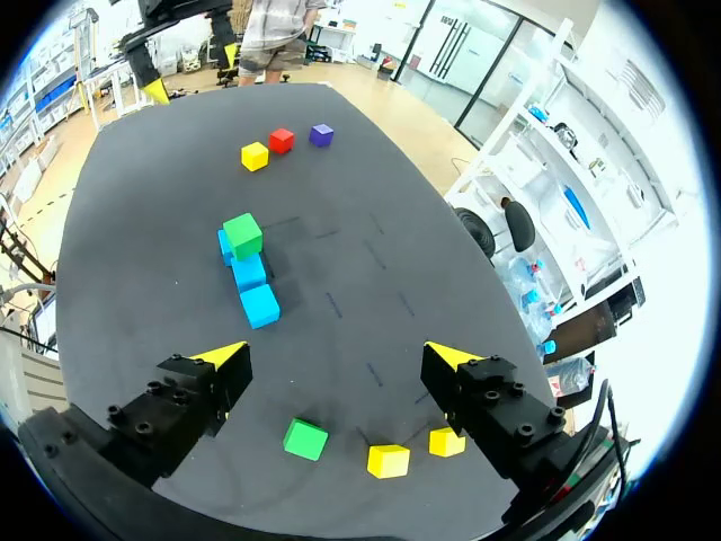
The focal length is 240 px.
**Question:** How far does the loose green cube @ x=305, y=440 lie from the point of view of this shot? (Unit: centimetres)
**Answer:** around 15.7 cm

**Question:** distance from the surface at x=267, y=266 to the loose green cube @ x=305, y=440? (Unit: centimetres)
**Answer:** around 18.6 cm

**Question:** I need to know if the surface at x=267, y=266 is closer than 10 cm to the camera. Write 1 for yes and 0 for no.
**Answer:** 0

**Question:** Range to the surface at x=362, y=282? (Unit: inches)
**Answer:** around 11.2 in

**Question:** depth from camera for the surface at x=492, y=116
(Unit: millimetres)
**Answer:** around 2200 mm

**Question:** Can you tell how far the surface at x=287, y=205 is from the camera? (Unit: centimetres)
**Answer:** around 30.9 cm

